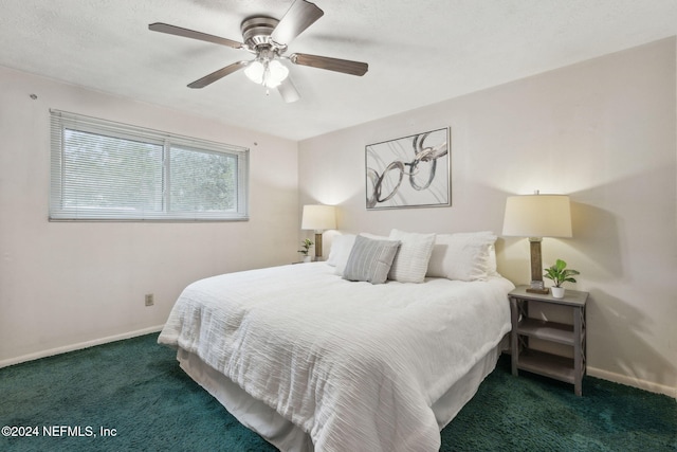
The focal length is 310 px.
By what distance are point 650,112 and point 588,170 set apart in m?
0.47

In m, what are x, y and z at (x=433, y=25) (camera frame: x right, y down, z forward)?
(0.56, -1.19, 1.87)

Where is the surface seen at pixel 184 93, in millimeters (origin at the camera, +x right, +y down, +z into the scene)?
(-1402, -1205, 2863)

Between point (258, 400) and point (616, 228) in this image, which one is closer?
point (258, 400)

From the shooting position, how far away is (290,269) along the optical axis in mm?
2924

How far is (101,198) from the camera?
2844 millimetres

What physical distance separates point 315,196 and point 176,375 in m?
2.61

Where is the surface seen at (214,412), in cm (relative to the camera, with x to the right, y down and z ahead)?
(-72, 108, 182)

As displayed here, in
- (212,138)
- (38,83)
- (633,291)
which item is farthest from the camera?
(212,138)

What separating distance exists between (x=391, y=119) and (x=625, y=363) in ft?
9.20

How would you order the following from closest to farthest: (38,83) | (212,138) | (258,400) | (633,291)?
(258,400)
(633,291)
(38,83)
(212,138)

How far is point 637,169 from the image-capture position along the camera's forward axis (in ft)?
6.88

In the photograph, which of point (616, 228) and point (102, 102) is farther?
point (102, 102)

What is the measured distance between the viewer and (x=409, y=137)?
324 cm

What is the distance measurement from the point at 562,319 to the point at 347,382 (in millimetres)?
2007

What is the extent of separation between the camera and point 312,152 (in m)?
4.27

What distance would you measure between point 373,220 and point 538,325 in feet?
6.07

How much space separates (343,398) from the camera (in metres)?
1.19

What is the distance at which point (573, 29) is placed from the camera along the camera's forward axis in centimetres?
191

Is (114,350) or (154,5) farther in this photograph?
(114,350)

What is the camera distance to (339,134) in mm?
3932

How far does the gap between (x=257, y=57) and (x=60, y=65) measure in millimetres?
1633

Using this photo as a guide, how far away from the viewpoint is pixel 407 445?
1.16 meters
